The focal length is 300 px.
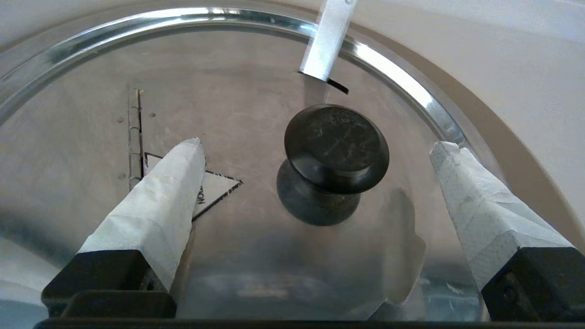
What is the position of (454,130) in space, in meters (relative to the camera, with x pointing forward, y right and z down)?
(0.176, 0.096, -0.023)

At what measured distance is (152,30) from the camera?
0.565ft

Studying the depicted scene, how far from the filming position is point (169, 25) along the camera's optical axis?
17.5cm

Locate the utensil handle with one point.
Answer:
(327,41)

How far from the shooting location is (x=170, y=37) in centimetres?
17.7

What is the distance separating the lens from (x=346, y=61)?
19.6 centimetres

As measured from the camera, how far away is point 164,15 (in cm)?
17.2

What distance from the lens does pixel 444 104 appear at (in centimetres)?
18.3

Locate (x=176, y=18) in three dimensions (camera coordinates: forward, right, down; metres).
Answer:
(0.175, -0.069, -0.089)

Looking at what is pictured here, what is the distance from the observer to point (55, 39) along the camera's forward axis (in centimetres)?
14.8

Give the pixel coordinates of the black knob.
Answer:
(336, 143)

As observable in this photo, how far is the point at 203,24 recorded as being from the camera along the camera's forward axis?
0.598 feet
